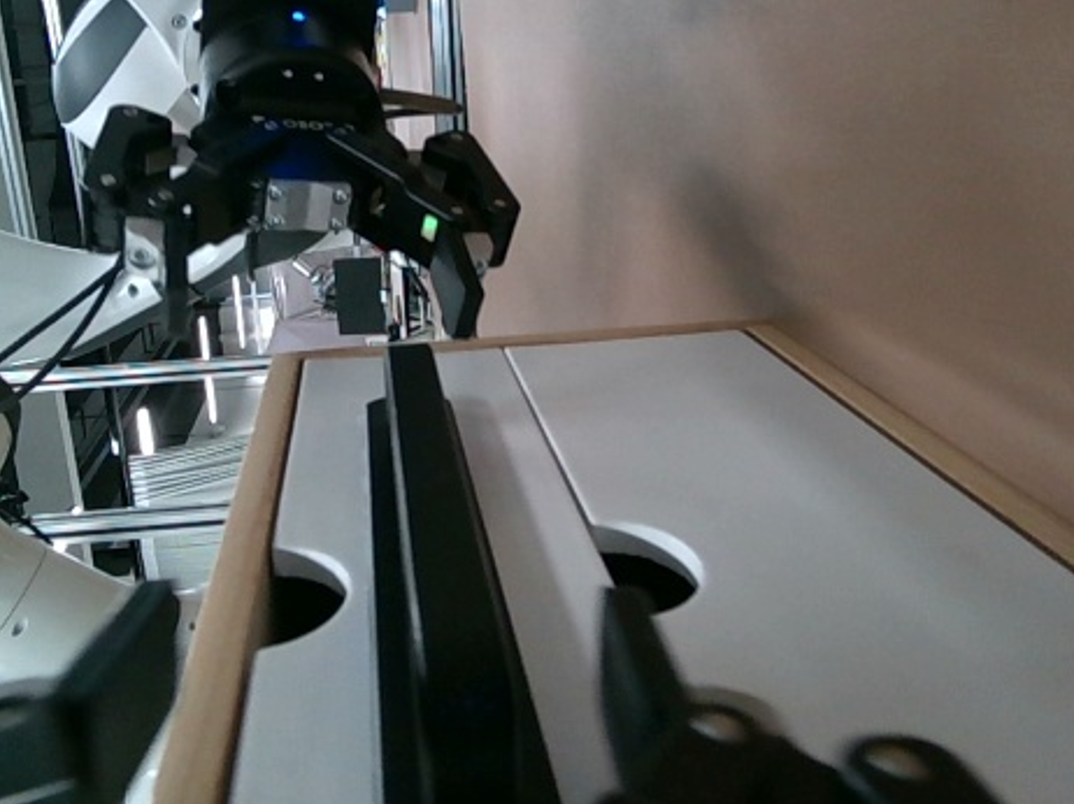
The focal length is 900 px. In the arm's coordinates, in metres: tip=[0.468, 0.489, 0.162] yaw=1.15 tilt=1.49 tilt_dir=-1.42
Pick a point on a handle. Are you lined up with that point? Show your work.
Handle: at (447, 614)
Spot straight below the gripper: (393, 619)
Error right in the picture ≈ 0.013 m
Error up in the picture ≈ 0.021 m
Picture right, in the arm's axes = (cos(yaw), sin(yaw)) = (cos(1.15), sin(1.15)) = (0.408, 0.913)
Picture up, in the arm's axes = (-sin(yaw), cos(yaw)) = (-0.913, 0.408)
Move = error right * picture right + error up * picture up = 0.013 * (0.408, 0.913) + 0.021 * (-0.913, 0.408) = (-0.014, 0.020) m
Target = tip + move = (0.468, 0.489) + (-0.014, 0.020) = (0.454, 0.509) m
Length of the move = sqrt((-0.014)^2 + 0.020^2) = 0.024 m
Lined up (within 0.02 m)? 0.024 >= 0.02, so no
